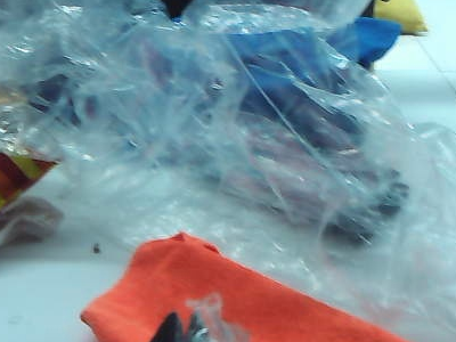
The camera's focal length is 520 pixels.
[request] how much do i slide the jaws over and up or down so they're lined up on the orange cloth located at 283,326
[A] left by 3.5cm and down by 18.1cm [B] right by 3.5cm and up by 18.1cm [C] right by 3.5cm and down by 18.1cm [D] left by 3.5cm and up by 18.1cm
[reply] [C]
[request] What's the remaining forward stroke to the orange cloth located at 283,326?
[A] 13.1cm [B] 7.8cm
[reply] [A]
